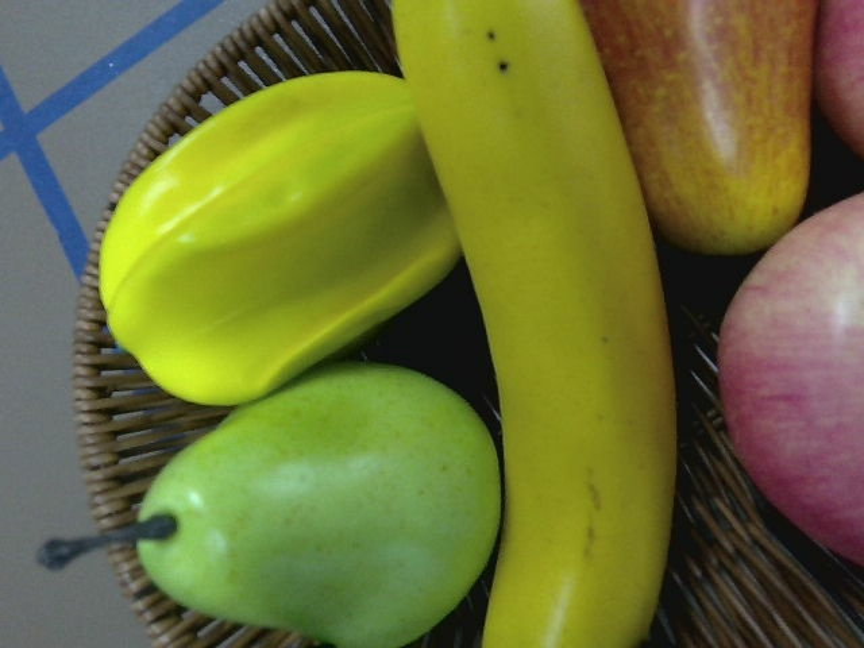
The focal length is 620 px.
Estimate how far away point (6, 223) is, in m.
0.23
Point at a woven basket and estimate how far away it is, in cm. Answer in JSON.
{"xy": [751, 583], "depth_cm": 16.8}
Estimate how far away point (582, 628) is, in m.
0.14
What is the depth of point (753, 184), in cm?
13.5
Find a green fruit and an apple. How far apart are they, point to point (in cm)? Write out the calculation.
Green fruit: pixel (334, 509), depth ≈ 12.9 cm
Apple: pixel (790, 354), depth ≈ 12.2 cm
Difference across the image ≈ 9.6 cm
Depth difference = 12.9 - 12.2 = 0.7 cm
Total distance = sqrt(difference across the image^2 + depth difference^2) = sqrt(9.6^2 + 0.7^2) = 9.6 cm
